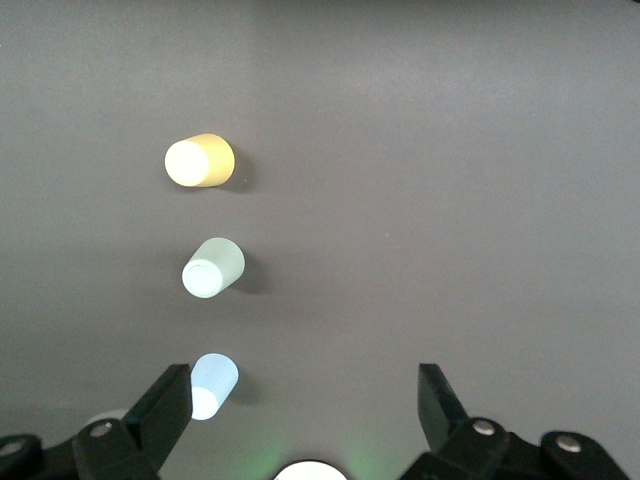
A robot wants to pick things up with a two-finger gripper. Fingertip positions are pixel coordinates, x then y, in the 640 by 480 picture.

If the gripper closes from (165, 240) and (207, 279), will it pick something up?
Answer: No

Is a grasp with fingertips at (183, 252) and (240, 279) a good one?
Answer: Yes

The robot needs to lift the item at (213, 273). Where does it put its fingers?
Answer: [[189, 249], [233, 289]]

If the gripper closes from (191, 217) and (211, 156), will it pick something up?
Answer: No

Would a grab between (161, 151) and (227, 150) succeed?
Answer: Yes

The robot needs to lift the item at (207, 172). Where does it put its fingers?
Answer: [[191, 131], [206, 193]]

